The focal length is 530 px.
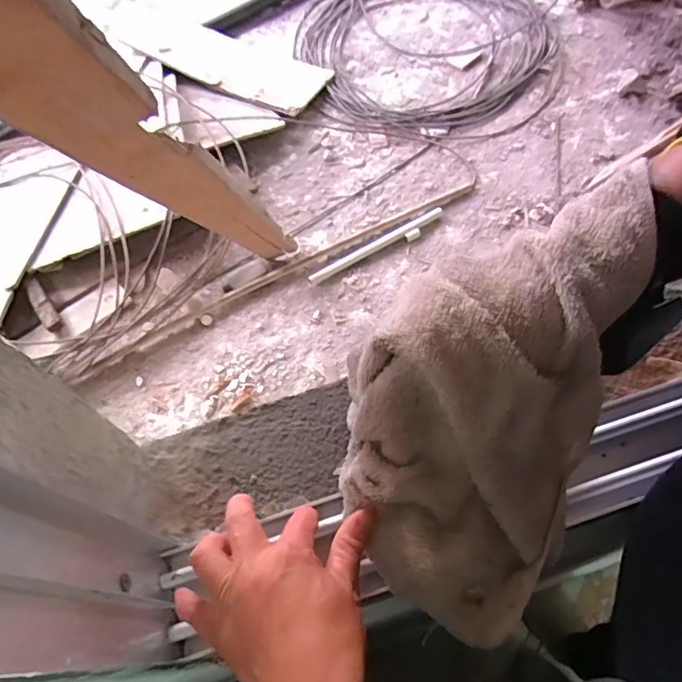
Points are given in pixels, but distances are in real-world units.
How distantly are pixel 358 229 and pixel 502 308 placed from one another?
1559 mm

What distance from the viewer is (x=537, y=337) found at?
25.6 centimetres

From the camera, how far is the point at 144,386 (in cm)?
155.8

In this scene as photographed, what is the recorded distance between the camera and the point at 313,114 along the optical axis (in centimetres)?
203.2

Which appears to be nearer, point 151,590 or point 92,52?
point 151,590

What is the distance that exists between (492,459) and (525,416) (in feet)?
0.10

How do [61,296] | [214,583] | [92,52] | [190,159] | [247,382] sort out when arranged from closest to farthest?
1. [214,583]
2. [92,52]
3. [190,159]
4. [247,382]
5. [61,296]

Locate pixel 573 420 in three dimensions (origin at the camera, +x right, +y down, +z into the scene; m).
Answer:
(0.131, 0.045, 0.289)

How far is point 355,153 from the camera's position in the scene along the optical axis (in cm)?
194.7

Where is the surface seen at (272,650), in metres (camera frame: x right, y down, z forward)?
(-0.032, 0.147, 0.239)

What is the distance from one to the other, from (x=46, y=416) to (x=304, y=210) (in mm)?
1634

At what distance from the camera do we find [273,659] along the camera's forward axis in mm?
237

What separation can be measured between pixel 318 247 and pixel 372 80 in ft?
2.61

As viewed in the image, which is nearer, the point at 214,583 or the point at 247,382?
the point at 214,583

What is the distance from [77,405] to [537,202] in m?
1.70

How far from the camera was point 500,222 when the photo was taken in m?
1.72

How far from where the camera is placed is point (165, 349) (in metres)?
1.61

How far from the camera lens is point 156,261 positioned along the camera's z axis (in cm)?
171.9

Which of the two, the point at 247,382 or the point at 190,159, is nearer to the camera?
the point at 190,159

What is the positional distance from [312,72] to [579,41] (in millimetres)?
1046

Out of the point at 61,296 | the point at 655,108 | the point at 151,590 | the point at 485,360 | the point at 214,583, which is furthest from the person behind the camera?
the point at 655,108

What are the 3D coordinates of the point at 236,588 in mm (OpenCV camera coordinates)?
(-54, 129, 267)

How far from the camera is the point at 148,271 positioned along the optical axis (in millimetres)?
1723
